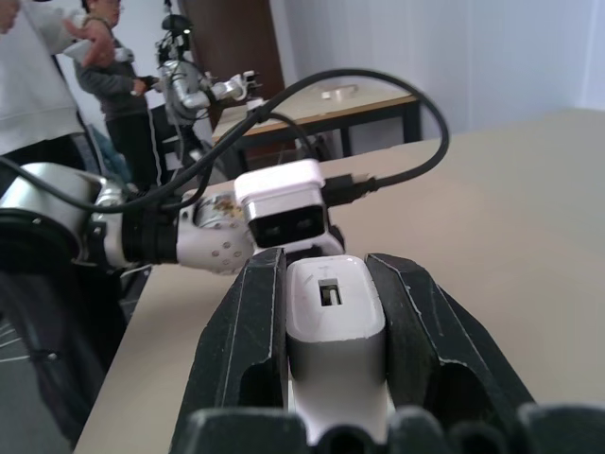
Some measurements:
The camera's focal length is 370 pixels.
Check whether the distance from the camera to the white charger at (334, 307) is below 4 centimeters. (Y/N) N
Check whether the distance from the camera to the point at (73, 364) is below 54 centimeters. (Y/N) N
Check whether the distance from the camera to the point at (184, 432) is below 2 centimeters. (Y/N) N
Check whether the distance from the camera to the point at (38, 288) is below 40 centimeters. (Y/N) N
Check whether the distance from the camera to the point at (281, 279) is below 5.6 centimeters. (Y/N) N
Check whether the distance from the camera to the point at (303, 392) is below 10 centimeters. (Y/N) Y
